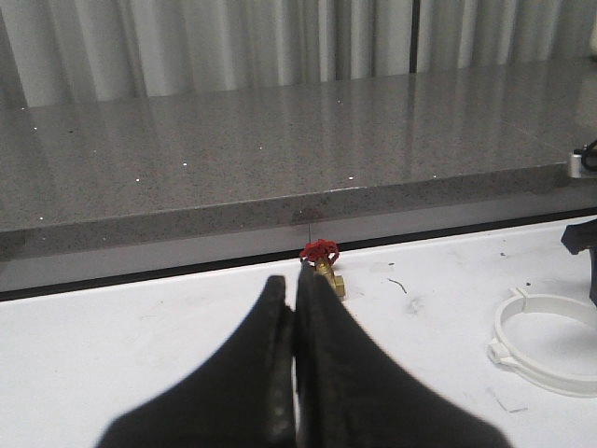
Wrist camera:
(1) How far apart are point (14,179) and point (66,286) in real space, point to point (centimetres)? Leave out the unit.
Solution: 21.1
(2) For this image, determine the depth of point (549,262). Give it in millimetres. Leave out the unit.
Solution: 584
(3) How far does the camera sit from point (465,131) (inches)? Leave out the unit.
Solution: 30.2
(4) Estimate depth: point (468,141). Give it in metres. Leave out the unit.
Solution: 0.724
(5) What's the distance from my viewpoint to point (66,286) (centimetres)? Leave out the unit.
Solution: 59.7
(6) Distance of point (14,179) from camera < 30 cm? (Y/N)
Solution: N
